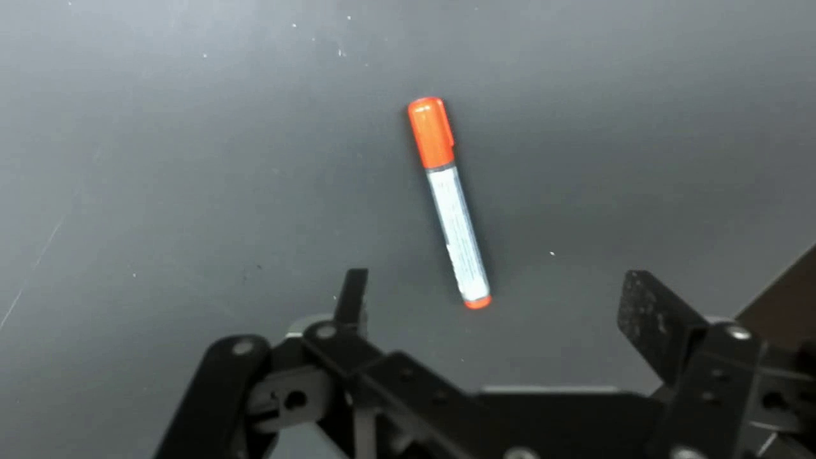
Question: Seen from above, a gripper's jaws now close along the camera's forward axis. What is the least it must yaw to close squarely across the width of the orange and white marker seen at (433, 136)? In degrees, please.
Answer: 73

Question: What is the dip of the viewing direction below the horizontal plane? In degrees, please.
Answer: 69

